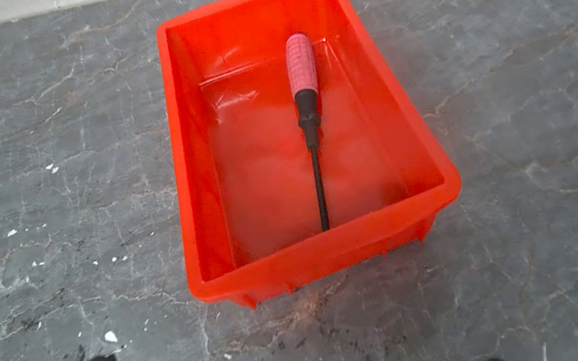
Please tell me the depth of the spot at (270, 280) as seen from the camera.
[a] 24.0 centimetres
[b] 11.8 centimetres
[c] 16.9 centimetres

[c] 16.9 centimetres

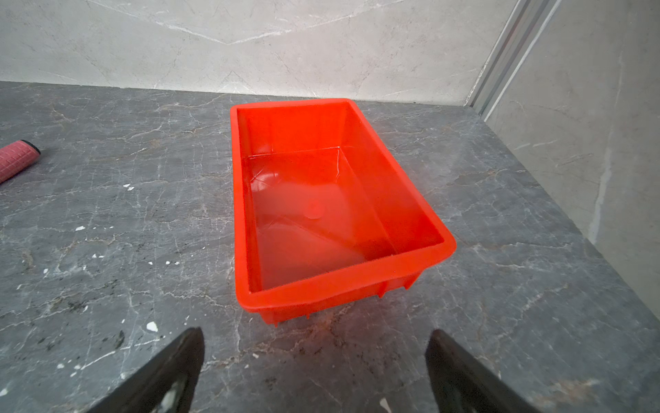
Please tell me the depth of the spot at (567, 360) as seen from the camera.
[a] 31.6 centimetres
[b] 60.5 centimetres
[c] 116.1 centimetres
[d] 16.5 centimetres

[d] 16.5 centimetres

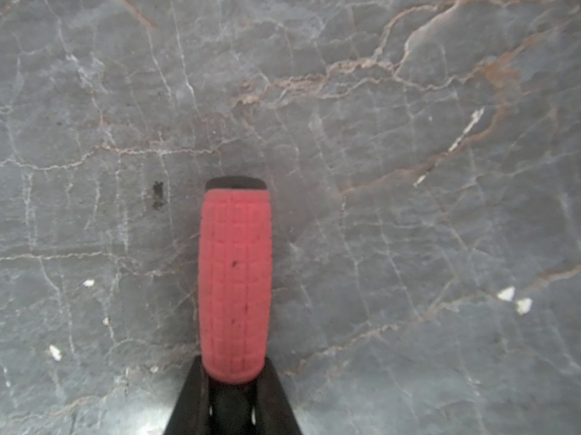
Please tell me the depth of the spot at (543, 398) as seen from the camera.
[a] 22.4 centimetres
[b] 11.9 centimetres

[b] 11.9 centimetres

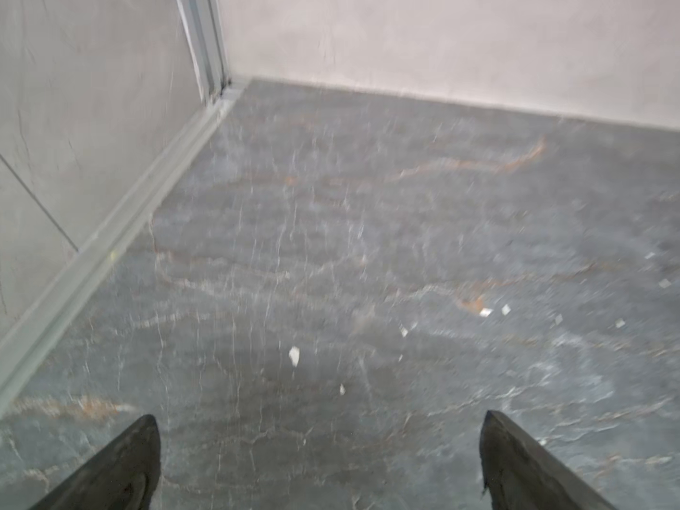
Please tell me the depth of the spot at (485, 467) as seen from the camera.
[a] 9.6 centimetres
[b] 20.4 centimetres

[a] 9.6 centimetres

